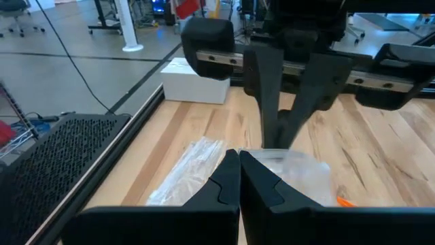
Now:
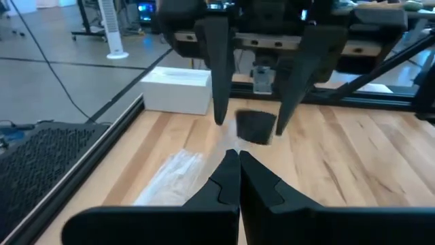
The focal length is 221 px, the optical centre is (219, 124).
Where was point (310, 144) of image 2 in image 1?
[329, 132]
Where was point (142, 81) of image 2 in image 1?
[161, 72]
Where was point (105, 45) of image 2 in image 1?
[120, 38]
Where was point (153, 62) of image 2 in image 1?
[167, 54]
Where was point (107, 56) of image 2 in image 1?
[123, 49]
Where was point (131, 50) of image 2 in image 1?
[146, 42]
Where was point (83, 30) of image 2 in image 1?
[99, 24]
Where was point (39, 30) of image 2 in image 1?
[58, 26]
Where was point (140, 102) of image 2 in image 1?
[160, 92]
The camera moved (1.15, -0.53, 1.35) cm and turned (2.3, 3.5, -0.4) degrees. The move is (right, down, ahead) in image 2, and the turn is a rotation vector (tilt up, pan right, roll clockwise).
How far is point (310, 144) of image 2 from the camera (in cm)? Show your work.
Same point in image 1: (329, 132)
Lens distortion: small
With the camera's turn undone = (329, 132) rotated by (-2.3, -3.5, 0.4) degrees = (313, 141)
Parallax in x = 313 − 310 = 3 px, too small to triangulate
Depth by eye ≈ 46.5 cm
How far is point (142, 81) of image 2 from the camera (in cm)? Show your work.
Same point in image 1: (161, 72)
Lens distortion: small
With the camera's turn undone = (161, 72) rotated by (-2.3, -3.5, 0.4) degrees = (147, 80)
Parallax in x = 147 − 142 = 5 px, too small to triangulate
Depth by eye ≈ 52.2 cm
